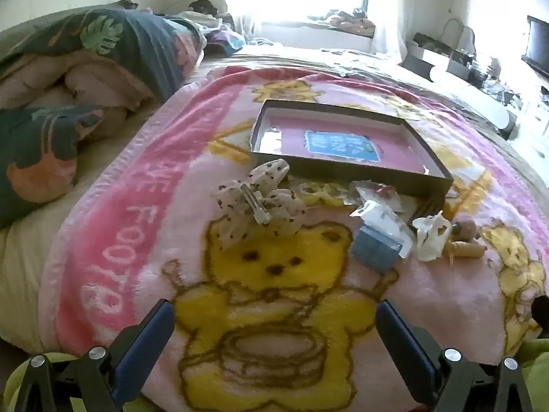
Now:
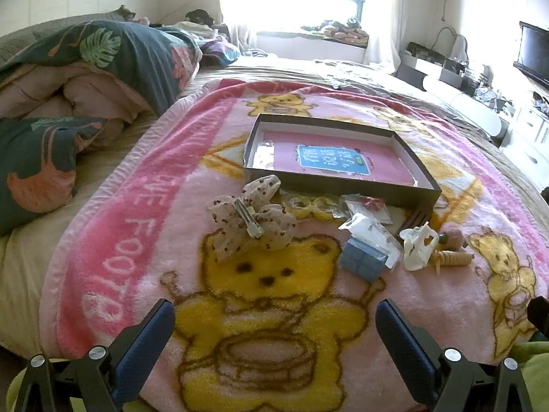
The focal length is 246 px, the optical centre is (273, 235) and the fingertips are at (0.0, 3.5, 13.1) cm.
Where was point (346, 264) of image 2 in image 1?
[358, 253]
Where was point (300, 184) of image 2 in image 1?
[309, 169]
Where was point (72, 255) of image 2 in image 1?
[72, 245]
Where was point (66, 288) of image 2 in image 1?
[65, 279]
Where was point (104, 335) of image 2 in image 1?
[103, 329]
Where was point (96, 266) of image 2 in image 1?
[95, 256]
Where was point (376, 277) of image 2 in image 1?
[389, 267]
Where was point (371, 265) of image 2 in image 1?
[385, 255]
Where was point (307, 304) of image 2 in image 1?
[317, 295]
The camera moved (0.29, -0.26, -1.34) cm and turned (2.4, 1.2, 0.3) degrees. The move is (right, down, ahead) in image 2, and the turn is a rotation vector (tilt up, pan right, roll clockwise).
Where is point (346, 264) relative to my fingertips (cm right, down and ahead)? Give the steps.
Match in image 1: (358, 253)
Lens distortion: small
Corrected for the turn = (358, 253) rotated by (-2.4, -1.2, -0.3) degrees = (353, 263)
Parallax in x = 353 − 346 = 7 px, too small to triangulate
Estimated depth ≈ 23.7 cm
Right of the camera ≈ 7.4 cm
Down from the camera ≈ 2.8 cm
Offset = (right, down, depth) − fingertips = (7.4, 2.8, 23.7) − (0.0, 3.5, 13.1) = (7.4, -0.7, 10.6) cm
Would the fingertips close on that exact spot? no
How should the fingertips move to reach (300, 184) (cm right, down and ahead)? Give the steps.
Match in image 1: (309, 169)
Lens distortion: small
Corrected for the turn = (309, 169) rotated by (-2.4, -1.2, -0.3) degrees = (303, 180)
Parallax in y = 180 − 184 = -4 px, too small to triangulate
Estimated depth ≈ 31.1 cm
Right of the camera ≈ 3.5 cm
Down from the camera ≈ -6.6 cm
Offset = (right, down, depth) − fingertips = (3.5, -6.6, 31.1) − (0.0, 3.5, 13.1) = (3.5, -10.1, 18.0) cm
Would the fingertips close on that exact spot? no
